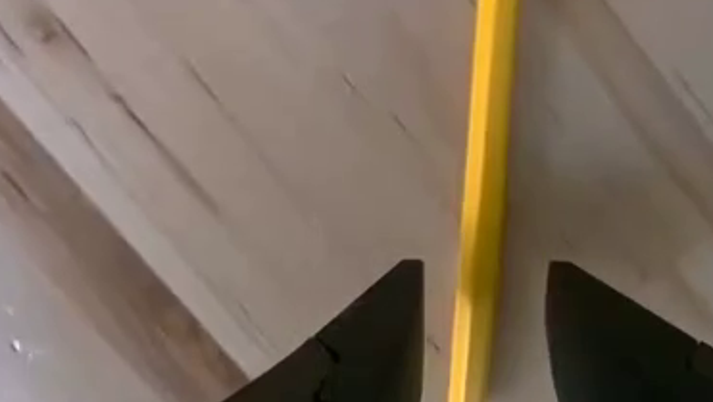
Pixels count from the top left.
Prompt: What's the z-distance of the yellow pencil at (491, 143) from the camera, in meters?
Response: 0.111 meters, roughly.

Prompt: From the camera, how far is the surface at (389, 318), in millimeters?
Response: Estimated at 82 millimeters.

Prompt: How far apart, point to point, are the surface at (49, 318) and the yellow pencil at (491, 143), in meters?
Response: They're about 0.092 meters apart.

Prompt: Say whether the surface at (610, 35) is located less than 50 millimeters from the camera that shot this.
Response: No.

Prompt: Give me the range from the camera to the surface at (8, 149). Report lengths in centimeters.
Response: Its depth is about 12.6 centimeters.

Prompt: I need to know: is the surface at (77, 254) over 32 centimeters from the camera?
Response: No.

